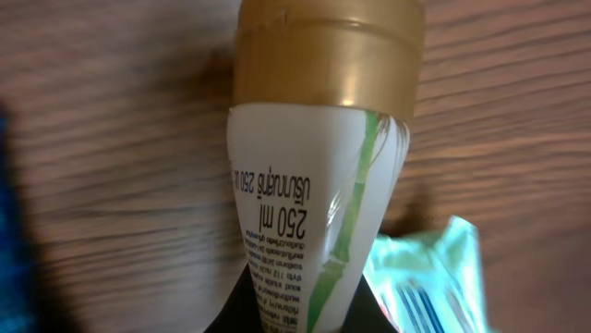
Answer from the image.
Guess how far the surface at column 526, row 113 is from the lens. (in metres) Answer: 0.16 m, roughly.
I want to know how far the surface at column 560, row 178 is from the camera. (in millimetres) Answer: It's roughly 180 mm from the lens.
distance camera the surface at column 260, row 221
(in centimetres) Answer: 6 cm or so.
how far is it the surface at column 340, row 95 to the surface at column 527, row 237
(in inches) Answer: About 8 in apart.
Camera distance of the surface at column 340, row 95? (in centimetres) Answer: It's roughly 6 cm from the lens.
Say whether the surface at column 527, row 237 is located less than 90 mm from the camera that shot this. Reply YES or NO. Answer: NO
